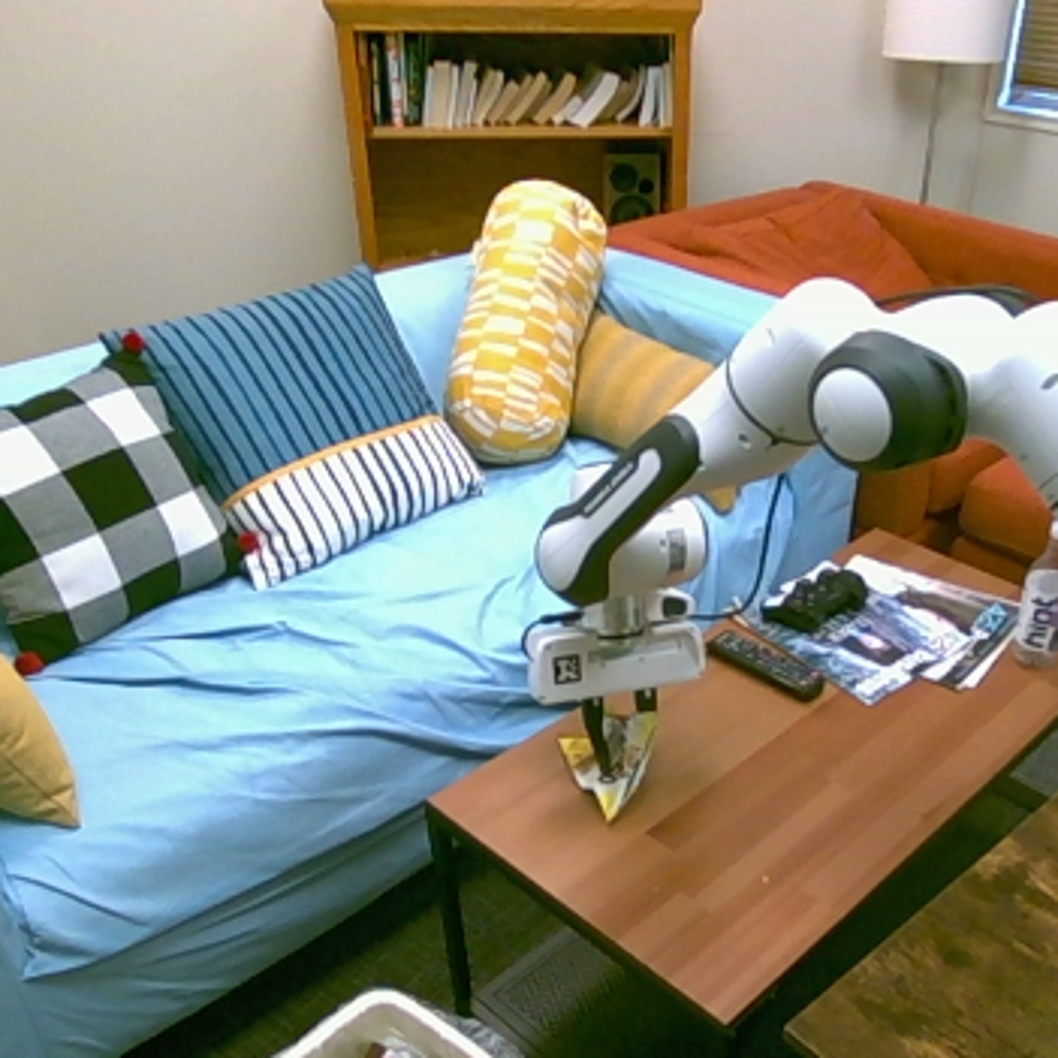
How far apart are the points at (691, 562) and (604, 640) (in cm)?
15.3
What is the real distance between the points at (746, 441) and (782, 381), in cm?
6.8
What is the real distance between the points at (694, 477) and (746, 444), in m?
0.06
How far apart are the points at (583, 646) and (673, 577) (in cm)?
15.2
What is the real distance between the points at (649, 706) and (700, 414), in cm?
42.2
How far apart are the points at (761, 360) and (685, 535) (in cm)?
25.5
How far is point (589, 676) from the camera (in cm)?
131.4
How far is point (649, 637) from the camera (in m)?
1.33
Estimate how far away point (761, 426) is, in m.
1.01
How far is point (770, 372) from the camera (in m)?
0.97
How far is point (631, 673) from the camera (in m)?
1.33
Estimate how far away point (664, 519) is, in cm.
118.9
